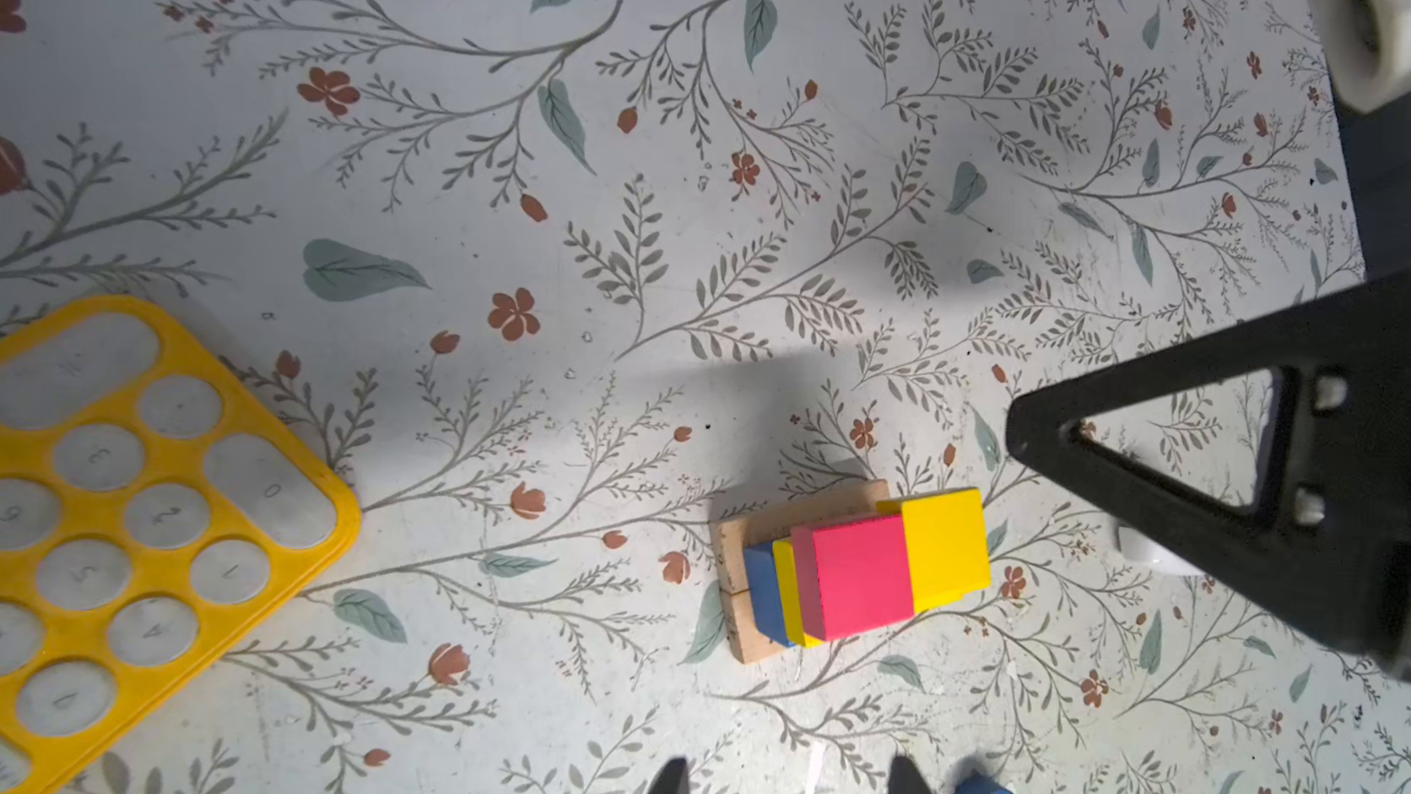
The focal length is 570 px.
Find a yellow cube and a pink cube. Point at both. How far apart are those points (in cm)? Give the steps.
Yellow cube: at (946, 531), depth ≈ 17.3 cm
Pink cube: at (850, 556), depth ≈ 15.9 cm
Difference in the image plane ≈ 3.1 cm
Depth difference = 17.3 - 15.9 = 1.4 cm
Distance = sqrt(difference in the image plane^2 + depth difference^2) = sqrt(3.1^2 + 1.4^2) = 3.4 cm
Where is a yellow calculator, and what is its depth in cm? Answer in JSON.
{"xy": [158, 510], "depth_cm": 14.9}
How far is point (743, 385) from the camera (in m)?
0.23
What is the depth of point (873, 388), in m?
0.25
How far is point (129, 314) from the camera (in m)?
0.15
